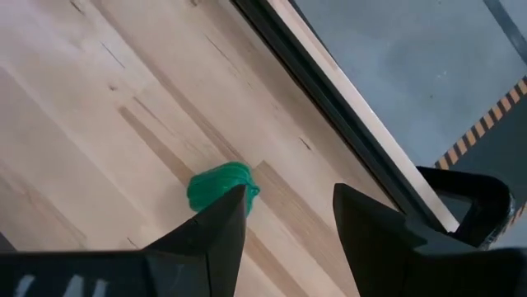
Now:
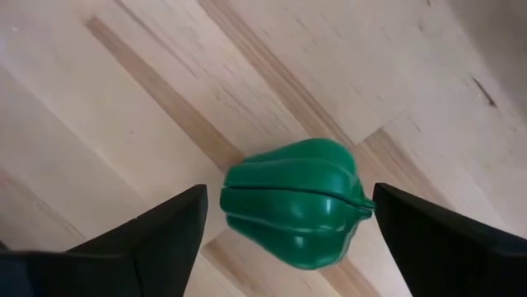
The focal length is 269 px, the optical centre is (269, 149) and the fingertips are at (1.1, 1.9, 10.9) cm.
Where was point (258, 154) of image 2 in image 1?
[202, 172]
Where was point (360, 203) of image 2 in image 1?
[253, 185]
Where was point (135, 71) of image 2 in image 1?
[142, 134]
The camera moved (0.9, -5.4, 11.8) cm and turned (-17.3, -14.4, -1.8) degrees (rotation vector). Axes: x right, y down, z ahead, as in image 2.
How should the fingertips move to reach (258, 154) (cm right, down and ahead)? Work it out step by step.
Match in image 1: (202, 172)
Lens distortion: small
Without the rotation = (202, 172) rotated by (17.3, 14.4, 1.8) degrees = (271, 89)
Disparity in y = 89 - 154 = -65 px
Pixels from centre = 89 - 149 = -60 px
Depth = (focal length * move down - pixels from centre * move ahead) / disparity = (269 * (-5.4) - (-60) * 11.8) / (-65) = (-1452.6 - (-708)) / (-65) = -744.6 / (-65) = 11.5 cm
Right of the camera = (x - centre x) * depth / focal length = (258 - 269) * 11.5 / 269 = -0.5 cm
Down from the camera = (y - centre y) * depth / focal length = (154 - 149) * 11.5 / 269 = 0.2 cm
Offset = (right, down, depth) - fingertips = (-0.5, 0.2, 11.5) - (1.1, 1.9, 10.9) = (-1.6, -1.7, 0.6) cm
Between the fingers? maybe
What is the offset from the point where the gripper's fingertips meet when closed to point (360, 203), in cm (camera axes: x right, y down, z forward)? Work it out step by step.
Match in image 1: (253, 185)
Lens distortion: small
Without the rotation = (253, 185) rotated by (17.3, 14.4, 1.8) degrees = (322, 103)
Disparity in y = 103 - 203 = -100 px
Pixels from centre = 103 - 149 = -46 px
Depth = (focal length * move down - pixels from centre * move ahead) / disparity = (269 * (-5.4) - (-46) * 11.8) / (-100) = (-1452.6 - (-542.8)) / (-100) = -909.8 / (-100) = 9.1 cm
Right of the camera = (x - centre x) * depth / focal length = (360 - 269) * 9.1 / 269 = 3.1 cm
Down from the camera = (y - centre y) * depth / focal length = (203 - 149) * 9.1 / 269 = 1.8 cm
Offset = (right, down, depth) - fingertips = (3.1, 1.8, 9.1) - (1.1, 1.9, 10.9) = (2.0, -0.1, -1.8) cm
Between the fingers? maybe
